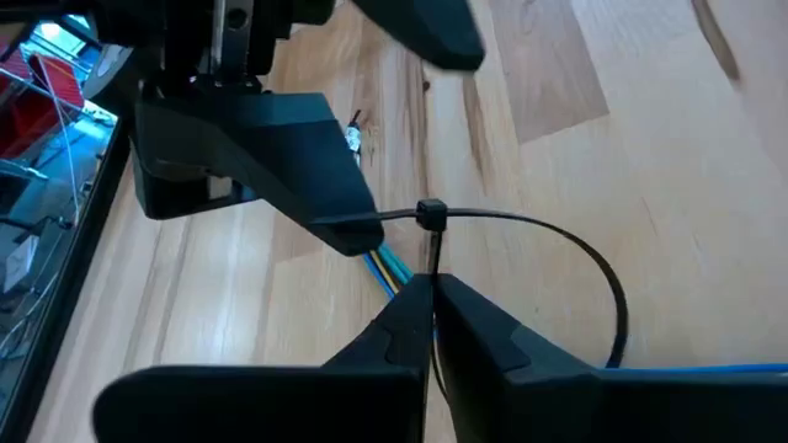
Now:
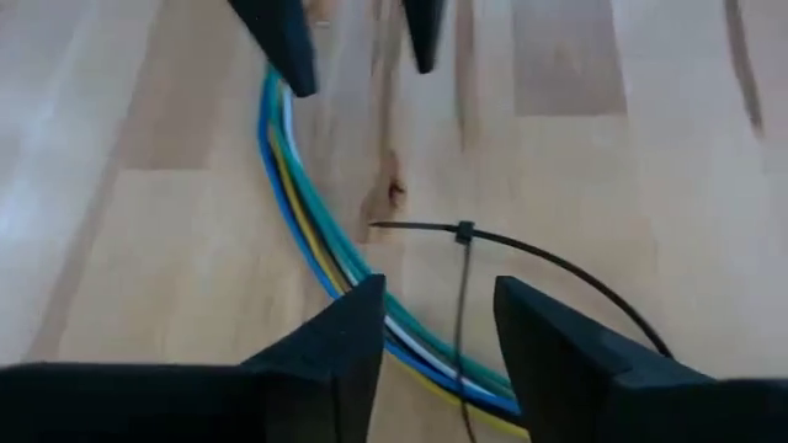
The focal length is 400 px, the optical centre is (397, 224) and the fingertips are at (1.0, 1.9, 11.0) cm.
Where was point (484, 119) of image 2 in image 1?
[495, 156]
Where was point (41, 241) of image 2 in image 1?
[243, 324]
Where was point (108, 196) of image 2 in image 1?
[272, 283]
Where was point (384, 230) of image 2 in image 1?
[436, 260]
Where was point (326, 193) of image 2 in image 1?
[396, 248]
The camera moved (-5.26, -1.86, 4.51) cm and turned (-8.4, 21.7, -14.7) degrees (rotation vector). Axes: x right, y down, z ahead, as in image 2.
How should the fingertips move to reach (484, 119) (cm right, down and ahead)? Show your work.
Same point in image 1: (495, 156)
Lens distortion: small
Without the rotation = (495, 156) rotated by (8.4, -21.7, 14.7) degrees = (365, 105)
Shift in x = 365 - 484 = -119 px
Pixels from centre = 365 - 397 = -32 px
Depth = (focal length · move right - pixels from centre · move ahead) / shift = (400 · (-5.26) - (-32) · 4.51) / (-119) = (-2104 - (-144.32)) / (-119) = -1959.68 / (-119) = 16.5 cm
Right of the camera = (x - centre x) · depth / focal length = (484 - 397) · 16.5 / 400 = 3.6 cm
Down from the camera = (y - centre y) · depth / focal length = (119 - 224) · 16.5 / 400 = -4.3 cm
From the fingertips = (right, down, depth) - fingertips = (3.6, -4.3, 16.5) - (1.0, 1.9, 11.0) = (2.6, -6.2, 5.5) cm
Between the fingers? no
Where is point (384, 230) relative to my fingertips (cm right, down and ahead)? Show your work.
Same point in image 1: (436, 260)
Lens distortion: small
Without the rotation = (436, 260) rotated by (8.4, -21.7, 14.7) degrees = (280, 190)
Shift in x = 280 - 384 = -104 px
Pixels from centre = 280 - 397 = -117 px
Depth = (focal length · move right - pixels from centre · move ahead) / shift = (400 · (-5.26) - (-117) · 4.51) / (-104) = (-2104 - (-527.67)) / (-104) = -1576.33 / (-104) = 15.2 cm
Right of the camera = (x - centre x) · depth / focal length = (384 - 397) · 15.2 / 400 = -0.5 cm
Down from the camera = (y - centre y) · depth / focal length = (230 - 224) · 15.2 / 400 = 0.2 cm
From the fingertips = (right, down, depth) - fingertips = (-0.5, 0.2, 15.2) - (1.0, 1.9, 11.0) = (-1.5, -1.7, 4.2) cm
Between the fingers? no
